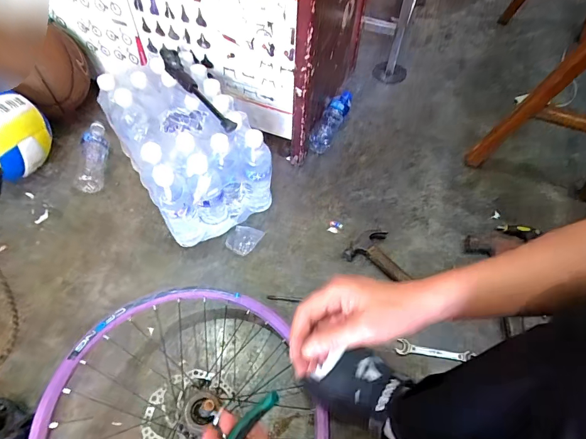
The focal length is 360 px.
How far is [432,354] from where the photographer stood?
2.234 ft

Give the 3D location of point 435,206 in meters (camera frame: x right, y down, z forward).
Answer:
(0.349, -0.033, 0.885)

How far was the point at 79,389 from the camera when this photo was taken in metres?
0.625

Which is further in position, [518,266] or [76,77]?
[76,77]

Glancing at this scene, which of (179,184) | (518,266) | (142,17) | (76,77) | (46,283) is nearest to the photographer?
(518,266)

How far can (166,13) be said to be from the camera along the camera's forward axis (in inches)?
31.10

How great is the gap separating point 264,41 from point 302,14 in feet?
0.514

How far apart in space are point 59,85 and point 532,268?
1042 mm

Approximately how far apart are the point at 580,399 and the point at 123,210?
33.70 inches

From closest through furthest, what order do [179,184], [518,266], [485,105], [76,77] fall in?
1. [518,266]
2. [179,184]
3. [76,77]
4. [485,105]

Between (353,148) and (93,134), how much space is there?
0.664 meters

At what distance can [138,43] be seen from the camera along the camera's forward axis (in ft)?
2.912

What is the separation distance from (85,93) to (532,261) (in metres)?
1.046

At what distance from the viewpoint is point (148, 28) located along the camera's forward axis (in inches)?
33.08

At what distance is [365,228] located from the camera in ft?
2.761

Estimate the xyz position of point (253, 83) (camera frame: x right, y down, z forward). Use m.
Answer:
(-0.093, -0.322, 0.854)

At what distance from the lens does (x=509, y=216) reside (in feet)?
2.812

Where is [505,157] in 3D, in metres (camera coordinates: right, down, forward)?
(0.565, -0.164, 0.960)

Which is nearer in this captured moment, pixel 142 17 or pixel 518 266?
pixel 518 266

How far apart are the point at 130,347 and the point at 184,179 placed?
32.4cm

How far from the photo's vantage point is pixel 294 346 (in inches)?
14.02

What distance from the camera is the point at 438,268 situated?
78.5 centimetres

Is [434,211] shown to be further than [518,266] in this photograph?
Yes
